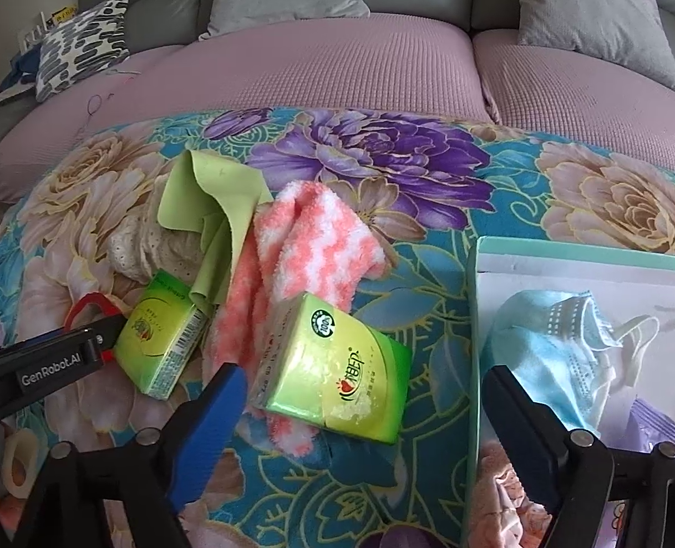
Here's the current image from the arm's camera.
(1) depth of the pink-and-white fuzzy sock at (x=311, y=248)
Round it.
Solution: around 16 centimeters
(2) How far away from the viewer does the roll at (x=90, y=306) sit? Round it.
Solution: around 20 centimeters
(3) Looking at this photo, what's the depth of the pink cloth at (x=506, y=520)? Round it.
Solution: around 8 centimeters
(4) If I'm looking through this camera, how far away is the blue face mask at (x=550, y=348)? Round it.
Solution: around 12 centimeters
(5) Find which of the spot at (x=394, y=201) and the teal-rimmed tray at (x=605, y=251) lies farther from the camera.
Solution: the spot at (x=394, y=201)
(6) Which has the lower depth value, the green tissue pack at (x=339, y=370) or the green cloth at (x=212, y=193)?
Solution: the green tissue pack
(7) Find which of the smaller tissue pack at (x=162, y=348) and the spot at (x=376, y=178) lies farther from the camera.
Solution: the spot at (x=376, y=178)
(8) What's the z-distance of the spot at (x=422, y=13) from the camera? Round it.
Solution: around 63 centimeters
